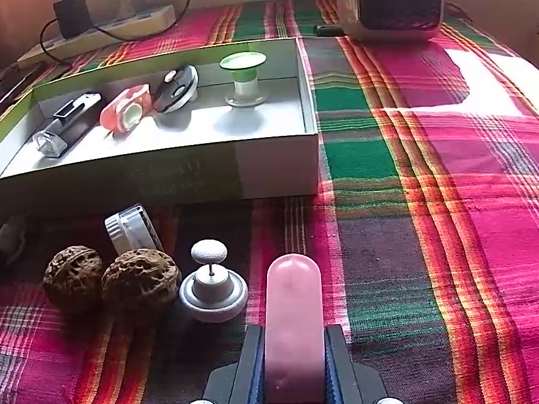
Q1. Find the true width of the pink toy at (293,284).
A1. 18 mm

Q2. How far from the camera would you say the pink toy at (293,284) is?
A2. 121 mm

